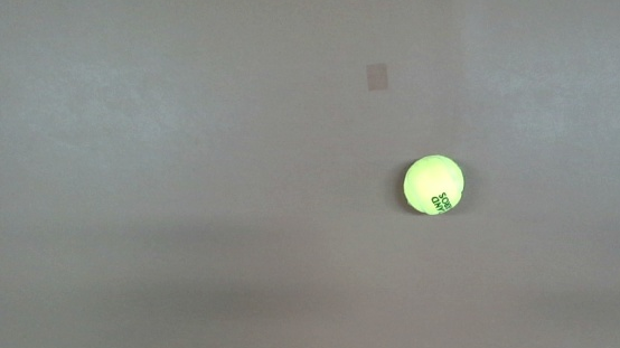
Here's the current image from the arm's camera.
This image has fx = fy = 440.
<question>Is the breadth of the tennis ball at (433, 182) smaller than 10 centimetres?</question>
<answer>Yes</answer>
